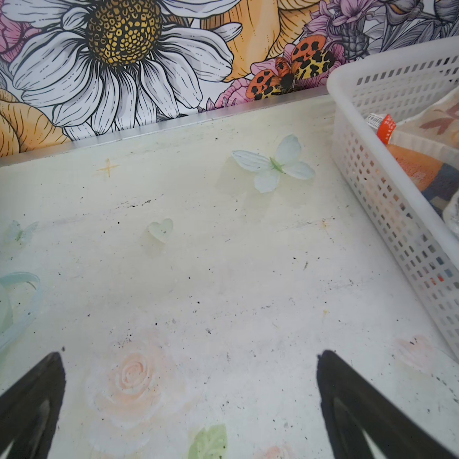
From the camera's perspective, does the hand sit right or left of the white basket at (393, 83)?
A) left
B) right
A
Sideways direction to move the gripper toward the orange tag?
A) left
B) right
B
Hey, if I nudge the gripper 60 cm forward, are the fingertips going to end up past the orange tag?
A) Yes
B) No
A
